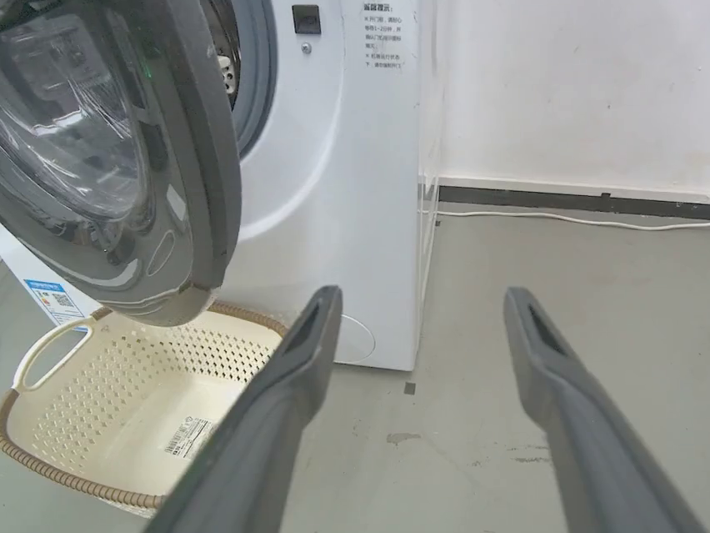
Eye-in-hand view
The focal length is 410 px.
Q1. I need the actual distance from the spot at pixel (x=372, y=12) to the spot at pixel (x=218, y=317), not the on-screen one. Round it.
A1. around 42 centimeters

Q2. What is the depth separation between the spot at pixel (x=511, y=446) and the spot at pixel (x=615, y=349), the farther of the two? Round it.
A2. around 10 centimeters

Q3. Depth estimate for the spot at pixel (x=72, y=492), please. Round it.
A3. around 56 centimeters

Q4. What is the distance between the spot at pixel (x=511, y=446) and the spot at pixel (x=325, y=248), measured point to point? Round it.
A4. around 37 centimeters

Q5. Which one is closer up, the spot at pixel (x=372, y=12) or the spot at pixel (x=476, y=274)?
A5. the spot at pixel (x=372, y=12)

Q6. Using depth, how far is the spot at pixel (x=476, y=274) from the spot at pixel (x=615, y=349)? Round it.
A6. around 29 centimeters

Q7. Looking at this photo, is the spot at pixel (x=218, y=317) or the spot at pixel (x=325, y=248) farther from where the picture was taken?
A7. the spot at pixel (x=218, y=317)

